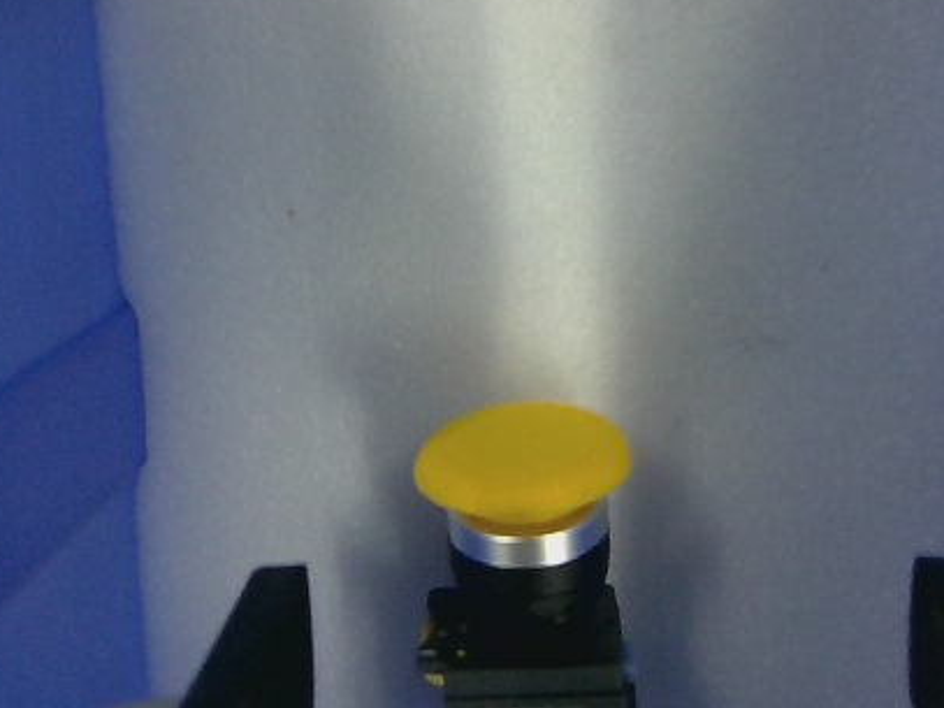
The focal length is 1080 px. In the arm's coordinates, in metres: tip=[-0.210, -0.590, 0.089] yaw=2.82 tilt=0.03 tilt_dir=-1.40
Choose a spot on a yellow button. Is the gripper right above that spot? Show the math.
Yellow button: at (518, 467)
Going straight down, the gripper lands at: (595, 514)
Offset right in the picture ≈ -0.014 m
Offset up in the picture ≈ 0.007 m
Picture right, in the arm's axes = (cos(yaw), sin(yaw)) = (cos(2.82), sin(2.82)) = (-0.949, 0.316)
Picture up, in the arm's axes = (-sin(yaw), cos(yaw)) = (-0.316, -0.949)
Move = offset right × picture right + offset up × picture up = -0.014 × (-0.949, 0.316) + 0.007 × (-0.316, -0.949) = (0.011, -0.011) m
New position = tip + move = (-0.210, -0.590) + (0.011, -0.011) = (-0.199, -0.601) m
Length of the move = √(0.011² + (-0.011)²) = 0.016 m
Lined up (within 0.02 m)? 0.016 < 0.02, so yes
